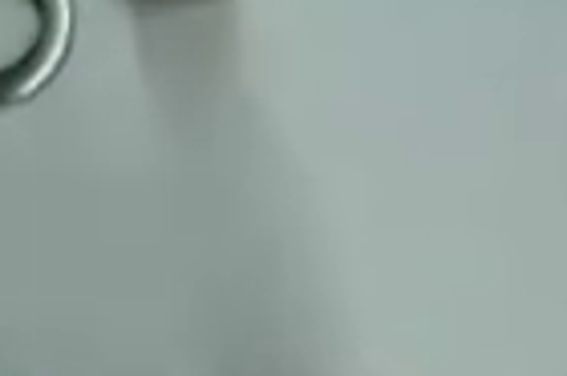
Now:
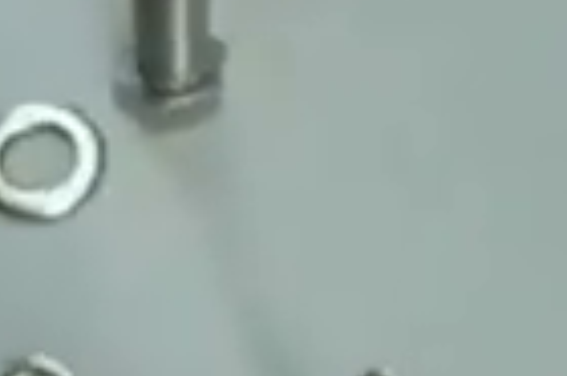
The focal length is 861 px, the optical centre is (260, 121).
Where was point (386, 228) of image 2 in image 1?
[415, 177]
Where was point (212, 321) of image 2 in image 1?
[166, 266]
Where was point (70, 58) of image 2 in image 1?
out of view
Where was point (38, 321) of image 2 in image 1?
out of view
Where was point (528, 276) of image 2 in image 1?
out of view
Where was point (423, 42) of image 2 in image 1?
out of view
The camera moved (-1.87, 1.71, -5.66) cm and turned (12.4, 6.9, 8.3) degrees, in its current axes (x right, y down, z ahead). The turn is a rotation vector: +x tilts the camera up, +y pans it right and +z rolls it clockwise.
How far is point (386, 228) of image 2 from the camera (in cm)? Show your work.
In image 1: (415, 177)
Lens distortion: small
Without the rotation = (415, 177) rotated by (-12.4, -6.9, -8.3) degrees = (334, 351)
Disparity in y = 351 − 228 = 123 px
Pixels from centre = 351 − 121 = 230 px
Depth = (focal length × move down − pixels from centre × move ahead) ÷ disparity = (861 × 1.71 − 230 × (-5.66)) ÷ 123 = (1472.31 − (-1301.8)) ÷ 123 = 2774.11 ÷ 123 = 22.6 cm
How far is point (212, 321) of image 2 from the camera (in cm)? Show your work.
In image 1: (166, 266)
Lens distortion: small
Without the rotation = (166, 266) rotated by (-12.4, -6.9, -8.3) degrees = (88, 494)
Disparity in y = 494 − 321 = 173 px
Pixels from centre = 494 − 121 = 373 px
Depth = (focal length × move down − pixels from centre × move ahead) ÷ disparity = (861 × 1.71 − 373 × (-5.66)) ÷ 173 = (1472.31 − (-2111.18)) ÷ 173 = 3583.49 ÷ 173 = 20.7 cm
